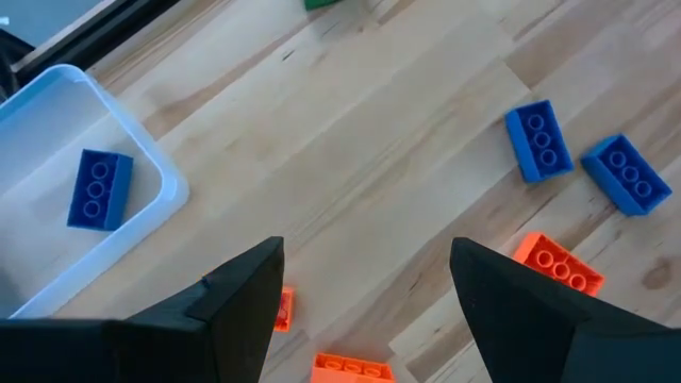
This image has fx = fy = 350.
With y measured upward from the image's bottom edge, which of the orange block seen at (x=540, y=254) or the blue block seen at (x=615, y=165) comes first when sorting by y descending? The blue block
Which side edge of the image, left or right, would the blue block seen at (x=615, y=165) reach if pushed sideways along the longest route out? Left
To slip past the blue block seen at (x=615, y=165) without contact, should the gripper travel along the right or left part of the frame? Left
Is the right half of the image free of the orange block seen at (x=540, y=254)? No
